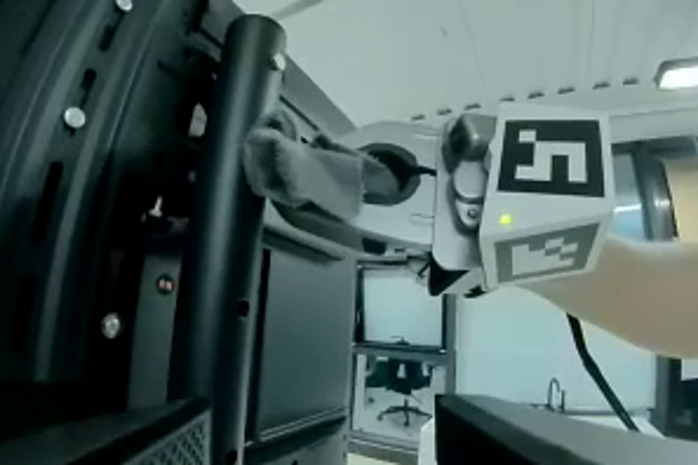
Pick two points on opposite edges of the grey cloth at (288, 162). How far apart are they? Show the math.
Actual size ≈ 7.2 cm
Edges: (245, 142), (364, 199)
Size in pixels = √((364 − 245)² + (199 − 142)²) = 132 px
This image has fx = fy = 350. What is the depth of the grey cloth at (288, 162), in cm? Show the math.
Depth = focal length × actual size ÷ size in pixels = 350 × 7.2 ÷ 132 = 19.1 cm
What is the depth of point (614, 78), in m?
2.13
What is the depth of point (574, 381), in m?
2.41
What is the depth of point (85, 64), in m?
0.17
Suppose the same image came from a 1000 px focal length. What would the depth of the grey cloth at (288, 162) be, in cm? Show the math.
Depth = focal length × actual size ÷ size in pixels = 1000 × 7.2 ÷ 132 = 54.5 cm
